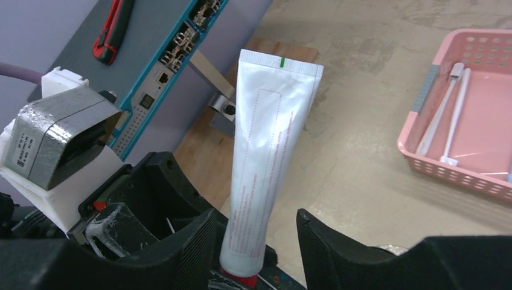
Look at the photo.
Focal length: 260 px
Determine whether the silvery-white toothpaste tube is positioned to the right of the gripper in the frame. Answer in JSON. -> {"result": true}
how much distance between gripper fingers and the pink basket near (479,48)
Measure in centimeters. A rough figure will do. Answer in JSON. -> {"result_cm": 44}
What's the camera's distance to the silvery-white toothpaste tube (centimeters)? A rough figure will do. Answer in JSON. -> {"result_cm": 15}
